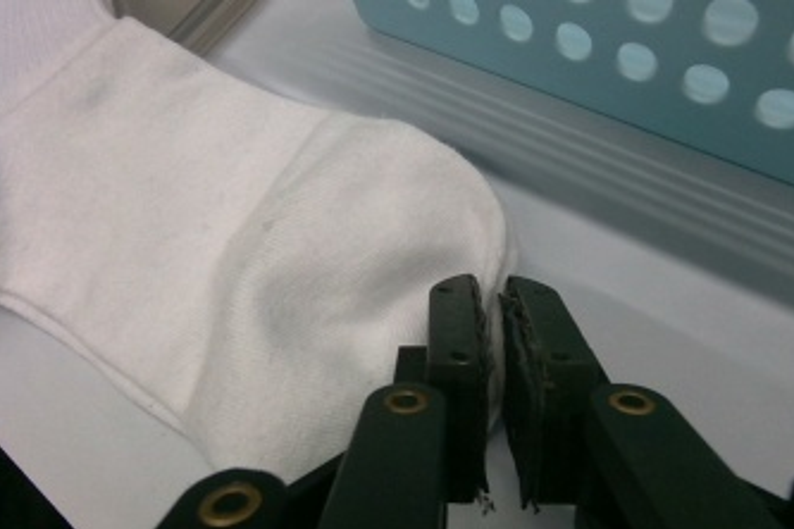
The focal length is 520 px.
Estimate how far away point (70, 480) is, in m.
0.115
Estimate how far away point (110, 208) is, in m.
0.136
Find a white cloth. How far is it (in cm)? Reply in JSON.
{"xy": [220, 229], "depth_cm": 12.3}
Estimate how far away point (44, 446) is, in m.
0.120
